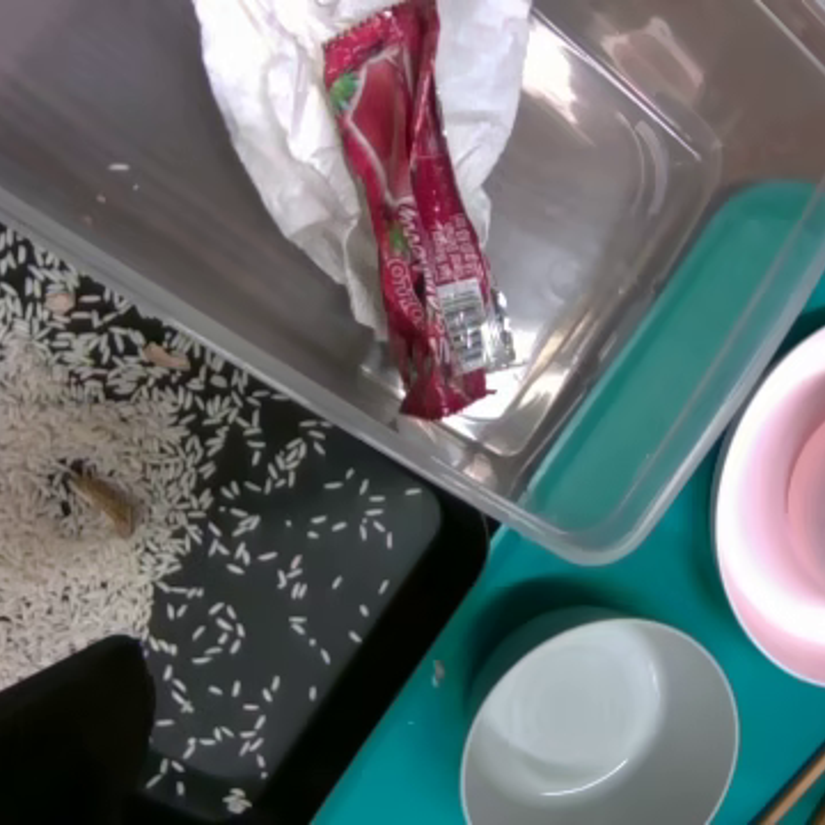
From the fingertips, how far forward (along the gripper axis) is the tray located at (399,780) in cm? 15.1 cm
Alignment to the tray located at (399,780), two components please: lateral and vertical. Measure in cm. 4.9 cm left / 21.5 cm down
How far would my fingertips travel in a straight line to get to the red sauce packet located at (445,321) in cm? 18.6 cm
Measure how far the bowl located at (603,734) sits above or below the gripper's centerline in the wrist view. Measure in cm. 21.3 cm down
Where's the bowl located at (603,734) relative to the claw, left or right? right
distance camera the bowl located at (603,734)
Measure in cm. 34.5 cm
